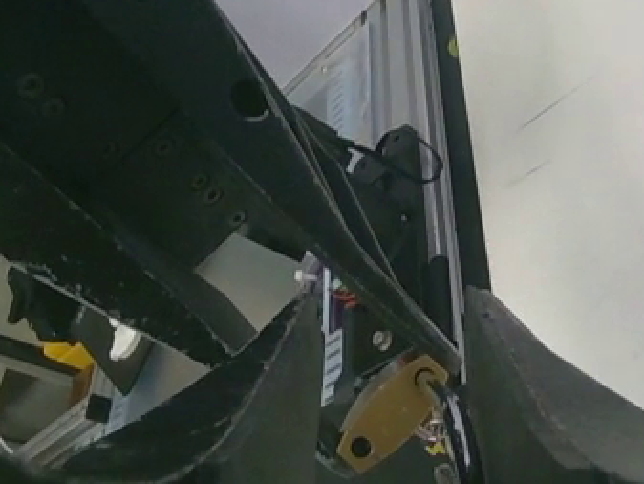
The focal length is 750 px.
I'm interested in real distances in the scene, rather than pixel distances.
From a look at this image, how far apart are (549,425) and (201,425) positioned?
0.126 feet

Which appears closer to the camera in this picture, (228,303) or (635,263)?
(228,303)

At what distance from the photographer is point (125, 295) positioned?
16.6cm

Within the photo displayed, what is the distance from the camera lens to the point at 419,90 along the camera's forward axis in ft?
1.985

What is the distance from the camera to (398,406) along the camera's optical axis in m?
0.169

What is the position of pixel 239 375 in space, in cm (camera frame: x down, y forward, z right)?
(1.8, 10.1, -1.1)

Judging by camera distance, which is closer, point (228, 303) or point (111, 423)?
point (228, 303)

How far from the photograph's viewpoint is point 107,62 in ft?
0.545

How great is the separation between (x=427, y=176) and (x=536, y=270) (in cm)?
13.8

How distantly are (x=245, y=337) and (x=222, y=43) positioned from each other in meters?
0.069

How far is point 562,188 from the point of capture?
43.6 centimetres

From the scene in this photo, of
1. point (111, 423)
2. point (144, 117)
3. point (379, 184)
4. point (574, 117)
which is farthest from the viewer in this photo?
point (111, 423)

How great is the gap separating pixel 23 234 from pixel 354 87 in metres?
0.581

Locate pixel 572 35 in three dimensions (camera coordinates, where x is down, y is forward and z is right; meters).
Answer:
(-0.139, 0.483, 0.168)

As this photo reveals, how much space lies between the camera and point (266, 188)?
0.166 m

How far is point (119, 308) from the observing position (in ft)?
0.548

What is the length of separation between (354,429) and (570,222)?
11.43 inches

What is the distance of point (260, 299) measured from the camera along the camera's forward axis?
2.223 ft

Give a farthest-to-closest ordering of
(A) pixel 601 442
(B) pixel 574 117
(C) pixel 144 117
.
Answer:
(B) pixel 574 117, (C) pixel 144 117, (A) pixel 601 442

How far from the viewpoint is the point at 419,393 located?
169 mm

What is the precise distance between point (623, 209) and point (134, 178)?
29.3 cm

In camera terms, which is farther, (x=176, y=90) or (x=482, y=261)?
(x=482, y=261)

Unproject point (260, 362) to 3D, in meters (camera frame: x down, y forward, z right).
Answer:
(0.017, 0.106, -0.008)
